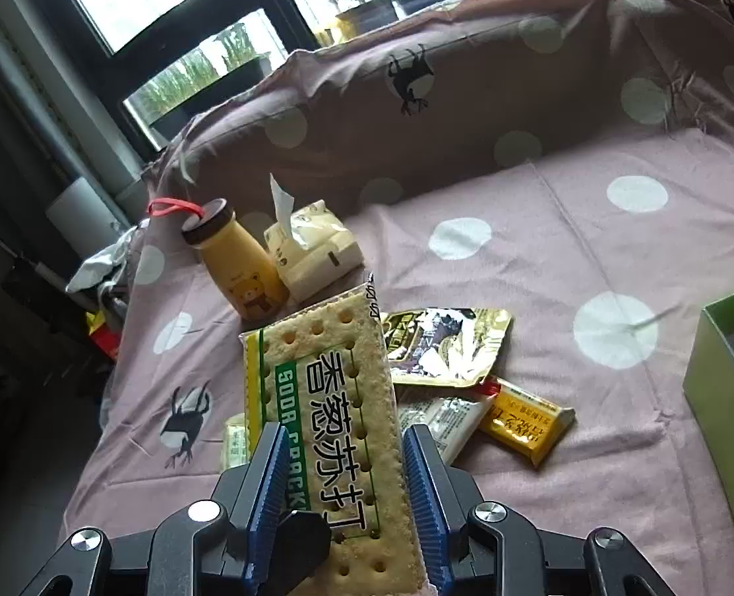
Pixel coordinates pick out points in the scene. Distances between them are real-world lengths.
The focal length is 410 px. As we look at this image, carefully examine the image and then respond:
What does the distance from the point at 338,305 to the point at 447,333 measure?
7.25 inches

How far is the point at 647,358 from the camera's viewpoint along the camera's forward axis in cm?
23.0

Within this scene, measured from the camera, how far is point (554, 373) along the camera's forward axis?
0.259 metres

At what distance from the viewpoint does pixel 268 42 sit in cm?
106.3

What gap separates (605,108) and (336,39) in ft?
3.084

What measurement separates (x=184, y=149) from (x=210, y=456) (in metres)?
0.541

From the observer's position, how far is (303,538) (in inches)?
3.64

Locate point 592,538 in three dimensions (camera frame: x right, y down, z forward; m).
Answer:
(0.047, 0.048, 0.063)

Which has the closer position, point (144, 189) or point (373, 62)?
point (373, 62)

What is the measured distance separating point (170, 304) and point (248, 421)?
51.3cm

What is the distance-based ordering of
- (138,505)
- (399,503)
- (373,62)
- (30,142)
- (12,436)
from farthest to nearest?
(12,436) → (30,142) → (373,62) → (138,505) → (399,503)

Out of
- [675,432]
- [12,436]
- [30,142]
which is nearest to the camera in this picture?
[675,432]

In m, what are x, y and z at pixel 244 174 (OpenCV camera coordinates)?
(-0.189, -0.198, 0.602)

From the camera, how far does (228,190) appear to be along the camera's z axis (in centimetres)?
61.5

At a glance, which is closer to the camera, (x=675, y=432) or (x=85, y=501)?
(x=675, y=432)

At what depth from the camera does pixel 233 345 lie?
0.442 m

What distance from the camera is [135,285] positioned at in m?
0.595

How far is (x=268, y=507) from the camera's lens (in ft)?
0.271

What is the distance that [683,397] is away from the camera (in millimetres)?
198

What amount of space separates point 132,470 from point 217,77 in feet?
4.033

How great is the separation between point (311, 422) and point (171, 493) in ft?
0.935

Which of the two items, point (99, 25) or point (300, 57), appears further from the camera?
point (99, 25)

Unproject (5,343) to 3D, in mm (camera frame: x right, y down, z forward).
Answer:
(-1903, 195, 1509)
